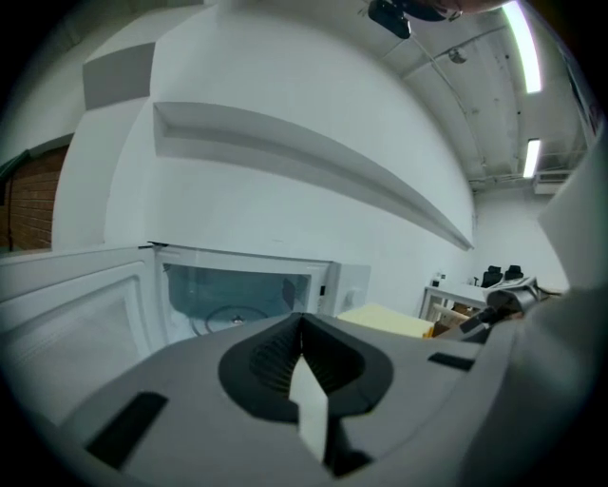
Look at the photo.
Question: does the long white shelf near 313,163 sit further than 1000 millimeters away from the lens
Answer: nope

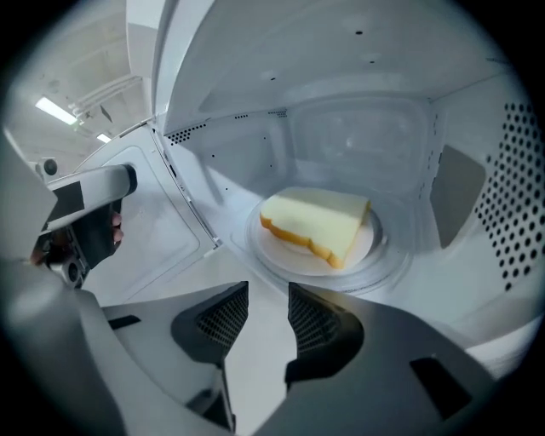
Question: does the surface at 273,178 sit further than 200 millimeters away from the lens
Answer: yep

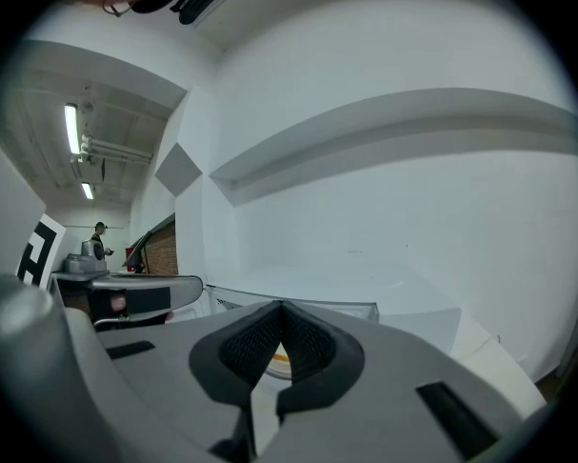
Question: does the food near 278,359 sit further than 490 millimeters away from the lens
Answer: nope

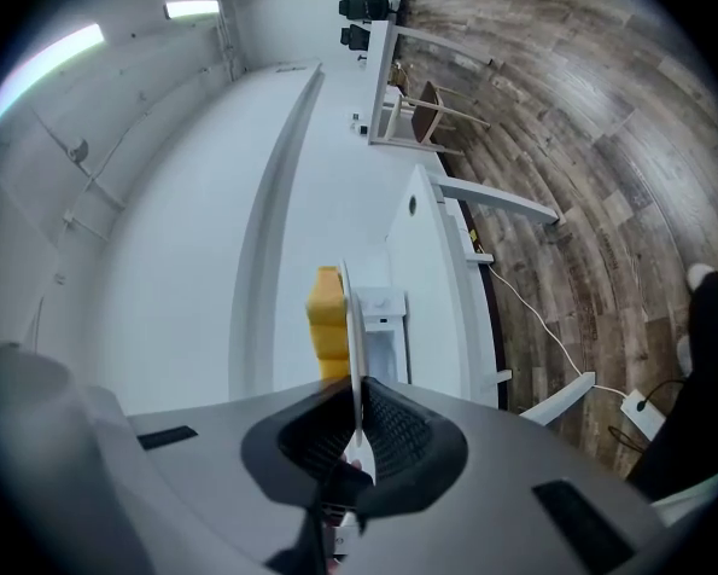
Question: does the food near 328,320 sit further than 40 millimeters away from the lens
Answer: yep

